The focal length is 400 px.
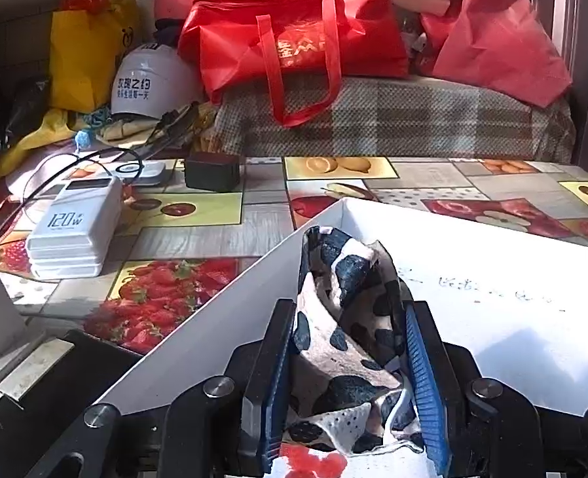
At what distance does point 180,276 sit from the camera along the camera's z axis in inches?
12.34

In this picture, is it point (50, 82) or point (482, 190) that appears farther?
point (50, 82)

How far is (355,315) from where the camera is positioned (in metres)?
0.103

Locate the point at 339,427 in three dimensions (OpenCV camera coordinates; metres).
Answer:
(0.010, 0.047, 0.094)

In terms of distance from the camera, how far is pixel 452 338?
0.241 m

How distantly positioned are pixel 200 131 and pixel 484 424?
76.1cm

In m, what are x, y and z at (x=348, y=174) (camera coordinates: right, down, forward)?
(0.074, -0.088, 0.543)

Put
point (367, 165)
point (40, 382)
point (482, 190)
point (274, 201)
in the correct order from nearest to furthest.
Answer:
point (40, 382) < point (274, 201) < point (482, 190) < point (367, 165)

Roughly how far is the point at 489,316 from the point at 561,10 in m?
0.841

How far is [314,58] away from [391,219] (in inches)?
15.20

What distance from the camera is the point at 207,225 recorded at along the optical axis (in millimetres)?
399

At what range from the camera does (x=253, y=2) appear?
2.025 feet

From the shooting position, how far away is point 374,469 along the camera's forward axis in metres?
0.160

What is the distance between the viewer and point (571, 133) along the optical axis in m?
0.673

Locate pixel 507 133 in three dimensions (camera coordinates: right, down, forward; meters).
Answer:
(0.400, -0.200, 0.670)

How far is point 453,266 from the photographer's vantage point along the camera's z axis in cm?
32.5

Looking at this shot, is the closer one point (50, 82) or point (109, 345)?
point (109, 345)

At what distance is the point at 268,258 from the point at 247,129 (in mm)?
490

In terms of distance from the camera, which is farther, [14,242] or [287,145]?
[287,145]

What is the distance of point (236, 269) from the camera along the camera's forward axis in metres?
0.327

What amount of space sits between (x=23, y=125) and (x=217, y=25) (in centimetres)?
45.7

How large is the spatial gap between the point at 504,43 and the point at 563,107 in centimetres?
18.3

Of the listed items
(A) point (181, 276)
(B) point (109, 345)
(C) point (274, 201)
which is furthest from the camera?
(C) point (274, 201)
